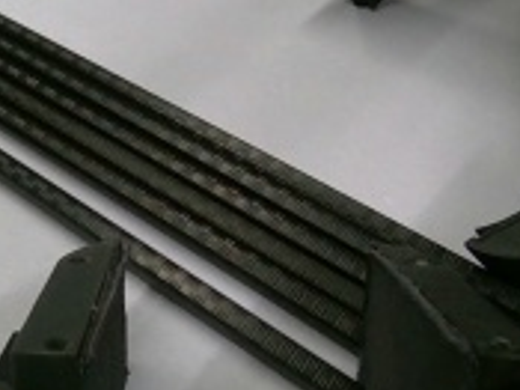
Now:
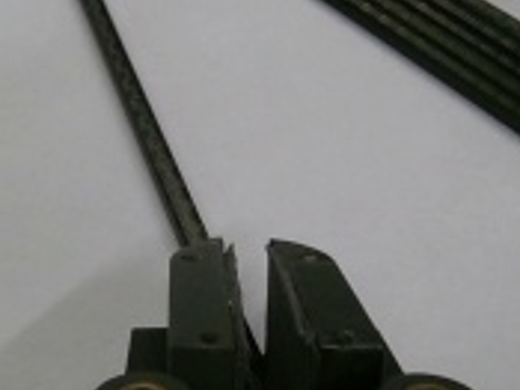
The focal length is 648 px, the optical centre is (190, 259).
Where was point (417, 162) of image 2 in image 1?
hidden
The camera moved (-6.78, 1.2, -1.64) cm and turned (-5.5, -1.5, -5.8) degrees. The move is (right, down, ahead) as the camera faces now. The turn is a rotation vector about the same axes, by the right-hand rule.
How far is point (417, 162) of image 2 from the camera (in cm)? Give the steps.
Match in image 1: hidden, so can't triangulate
Depth by eye: about 13.5 cm
